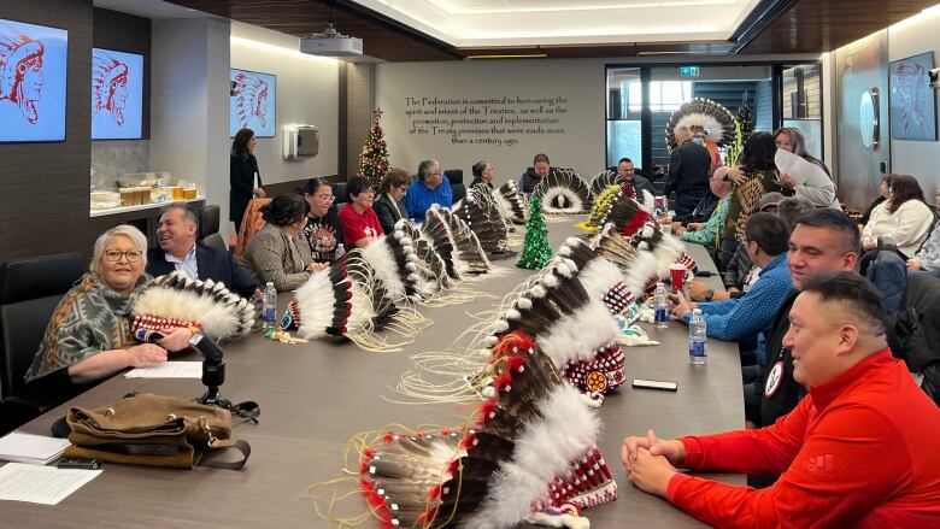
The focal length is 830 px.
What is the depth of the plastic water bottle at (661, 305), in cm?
355.3
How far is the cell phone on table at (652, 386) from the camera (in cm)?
259.6
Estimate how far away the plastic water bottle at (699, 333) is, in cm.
289.3
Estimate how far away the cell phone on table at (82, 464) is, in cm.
196.6
